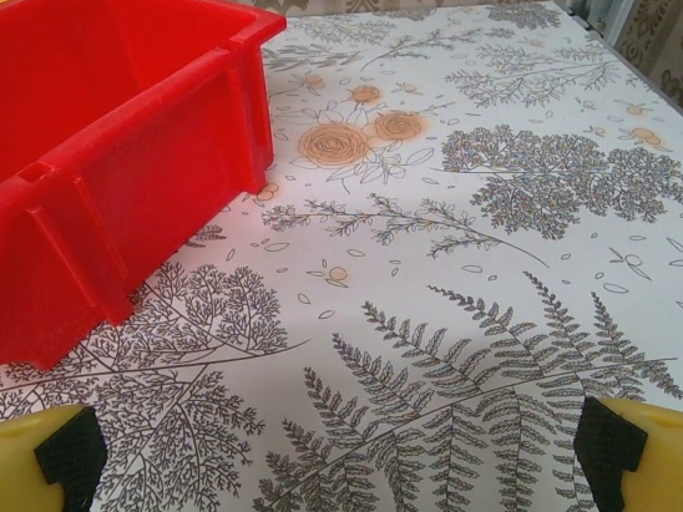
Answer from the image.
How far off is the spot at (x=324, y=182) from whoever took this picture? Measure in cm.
25.2 cm.
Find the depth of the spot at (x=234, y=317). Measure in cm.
19.8 cm.
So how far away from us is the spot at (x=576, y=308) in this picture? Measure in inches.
7.9 in.
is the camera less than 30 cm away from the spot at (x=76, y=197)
Yes.
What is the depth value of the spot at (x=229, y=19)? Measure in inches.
8.4 in.
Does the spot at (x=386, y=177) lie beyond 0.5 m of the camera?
No.
